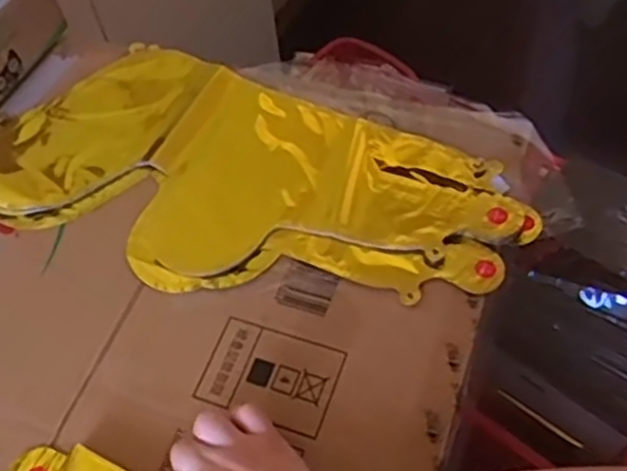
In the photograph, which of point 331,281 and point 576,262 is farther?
point 576,262

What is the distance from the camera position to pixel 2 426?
0.512 metres

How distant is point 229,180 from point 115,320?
0.149 meters

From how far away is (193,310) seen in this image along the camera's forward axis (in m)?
0.553

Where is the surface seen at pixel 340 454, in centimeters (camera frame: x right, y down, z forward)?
(1.7, 14.3, 49.0)

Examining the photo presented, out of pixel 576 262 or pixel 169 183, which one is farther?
pixel 576 262

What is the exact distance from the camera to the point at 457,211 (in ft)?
1.929

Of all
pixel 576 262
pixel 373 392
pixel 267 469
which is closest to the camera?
pixel 267 469

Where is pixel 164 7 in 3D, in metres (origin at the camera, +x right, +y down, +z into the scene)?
(-0.298, -0.456, 1.492)

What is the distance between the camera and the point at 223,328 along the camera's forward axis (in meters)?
0.545

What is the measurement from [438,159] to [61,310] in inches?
12.83

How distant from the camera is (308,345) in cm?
53.4

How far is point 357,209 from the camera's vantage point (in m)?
0.598

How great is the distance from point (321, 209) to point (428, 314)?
0.122 metres

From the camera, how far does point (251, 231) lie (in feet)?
1.945

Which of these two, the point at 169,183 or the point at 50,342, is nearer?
the point at 50,342

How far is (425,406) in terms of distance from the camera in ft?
1.660

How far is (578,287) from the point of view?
2.824 ft

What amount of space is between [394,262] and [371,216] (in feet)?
0.148

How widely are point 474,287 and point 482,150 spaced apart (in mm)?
138

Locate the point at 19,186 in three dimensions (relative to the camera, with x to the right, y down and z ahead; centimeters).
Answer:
(-24.7, -4.1, 62.5)

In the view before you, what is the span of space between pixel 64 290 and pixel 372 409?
0.827ft

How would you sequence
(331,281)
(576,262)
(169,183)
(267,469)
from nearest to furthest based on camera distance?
(267,469) → (331,281) → (169,183) → (576,262)
